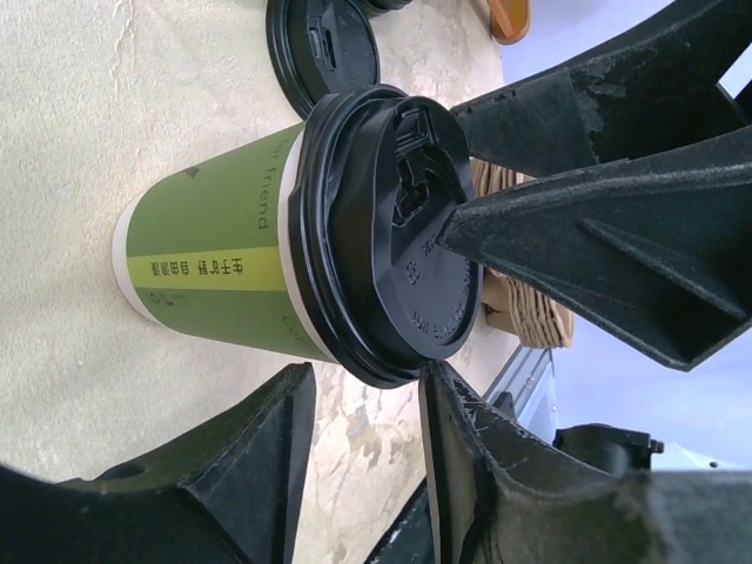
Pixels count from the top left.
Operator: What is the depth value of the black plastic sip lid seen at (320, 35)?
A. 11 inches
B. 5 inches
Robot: A
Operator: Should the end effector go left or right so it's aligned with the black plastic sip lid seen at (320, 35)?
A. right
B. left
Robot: B
